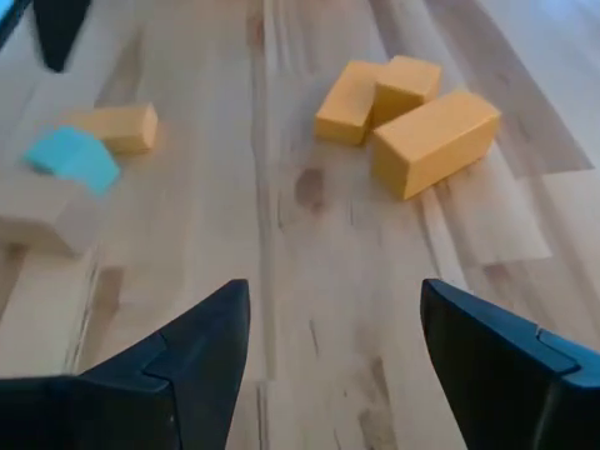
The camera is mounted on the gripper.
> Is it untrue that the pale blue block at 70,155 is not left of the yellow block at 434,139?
Yes
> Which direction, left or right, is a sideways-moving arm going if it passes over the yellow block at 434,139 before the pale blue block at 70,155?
Left
